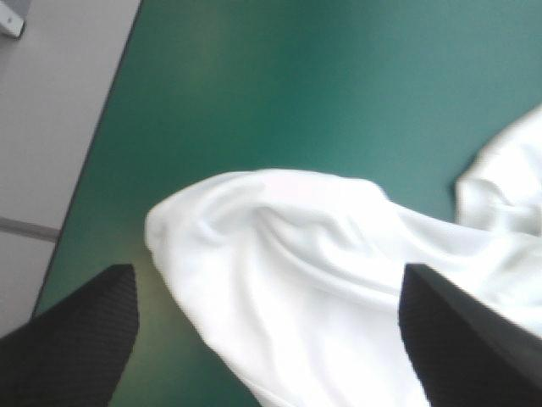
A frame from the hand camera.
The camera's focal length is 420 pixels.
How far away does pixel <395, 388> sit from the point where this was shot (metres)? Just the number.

0.261

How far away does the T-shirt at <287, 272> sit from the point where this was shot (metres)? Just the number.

0.275

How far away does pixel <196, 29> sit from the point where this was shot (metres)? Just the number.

0.308

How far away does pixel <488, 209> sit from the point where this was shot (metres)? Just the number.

0.277

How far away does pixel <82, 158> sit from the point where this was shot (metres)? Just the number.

0.299

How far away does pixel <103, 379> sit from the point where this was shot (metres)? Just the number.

0.099

